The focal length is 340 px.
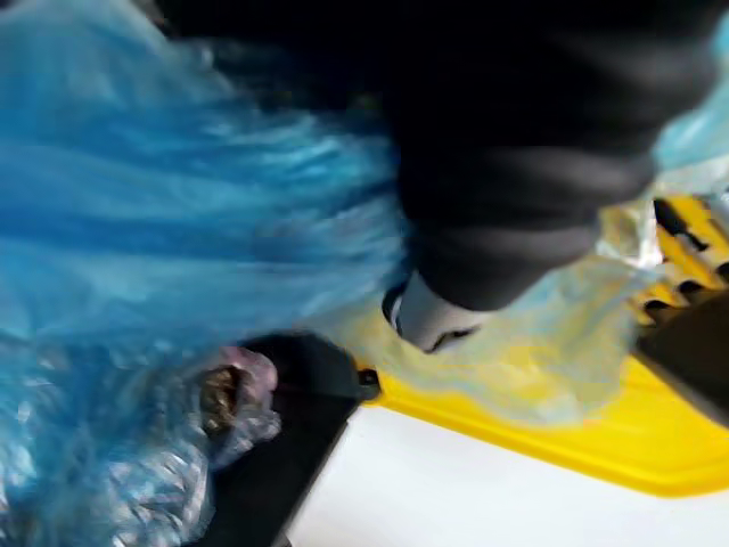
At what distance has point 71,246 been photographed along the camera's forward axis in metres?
0.078

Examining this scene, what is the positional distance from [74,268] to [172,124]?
0.148 ft

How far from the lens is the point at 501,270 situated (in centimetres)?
7.8

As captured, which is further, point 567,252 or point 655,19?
point 567,252

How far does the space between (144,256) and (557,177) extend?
0.094 meters

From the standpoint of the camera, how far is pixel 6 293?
0.081 m

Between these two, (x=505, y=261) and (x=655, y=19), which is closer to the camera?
(x=655, y=19)

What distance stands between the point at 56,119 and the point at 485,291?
3.71 inches

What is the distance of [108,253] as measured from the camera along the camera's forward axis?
81mm

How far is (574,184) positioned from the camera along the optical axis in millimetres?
67

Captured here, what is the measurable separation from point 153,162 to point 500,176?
71 millimetres

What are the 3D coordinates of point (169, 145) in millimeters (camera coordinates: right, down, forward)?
(-42, -28, 70)

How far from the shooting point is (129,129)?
0.215 ft

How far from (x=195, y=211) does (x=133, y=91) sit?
0.025m

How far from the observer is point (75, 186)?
7.0 centimetres

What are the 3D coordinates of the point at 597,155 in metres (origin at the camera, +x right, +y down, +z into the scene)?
(0.043, -0.024, 0.066)

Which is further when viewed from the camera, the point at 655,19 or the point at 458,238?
the point at 458,238

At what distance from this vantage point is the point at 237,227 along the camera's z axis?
0.082m

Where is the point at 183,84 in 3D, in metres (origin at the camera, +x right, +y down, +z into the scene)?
(-0.035, -0.036, 0.063)

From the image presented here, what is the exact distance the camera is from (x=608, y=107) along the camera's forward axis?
0.201 ft

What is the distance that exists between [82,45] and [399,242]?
6.8cm
